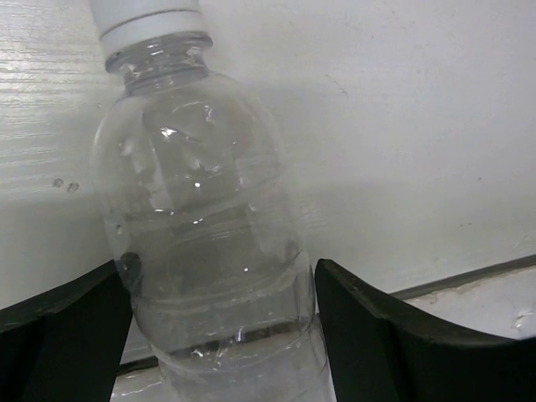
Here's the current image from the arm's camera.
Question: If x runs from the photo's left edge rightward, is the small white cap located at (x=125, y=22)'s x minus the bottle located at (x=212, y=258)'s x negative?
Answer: Yes.

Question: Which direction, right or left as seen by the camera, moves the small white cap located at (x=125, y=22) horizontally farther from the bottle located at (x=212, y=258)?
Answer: Left.

